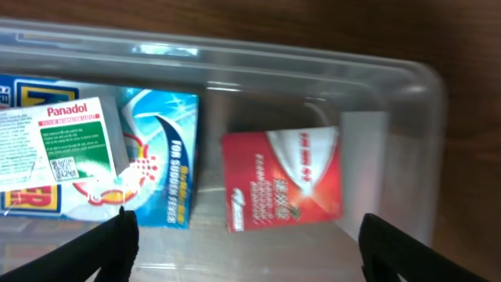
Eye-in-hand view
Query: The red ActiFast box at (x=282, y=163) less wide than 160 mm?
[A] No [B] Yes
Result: B
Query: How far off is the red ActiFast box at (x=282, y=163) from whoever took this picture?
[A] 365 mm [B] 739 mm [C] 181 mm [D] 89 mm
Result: C
